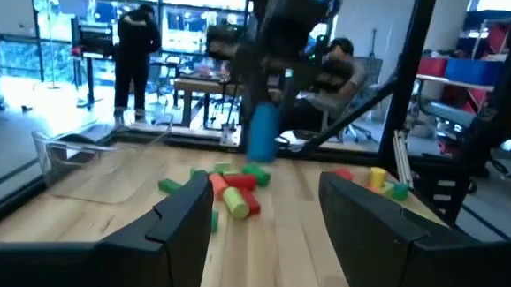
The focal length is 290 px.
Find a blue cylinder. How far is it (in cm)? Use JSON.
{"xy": [263, 131], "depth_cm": 30.9}
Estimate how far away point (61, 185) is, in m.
0.481
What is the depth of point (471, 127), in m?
0.750
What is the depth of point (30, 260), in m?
0.036
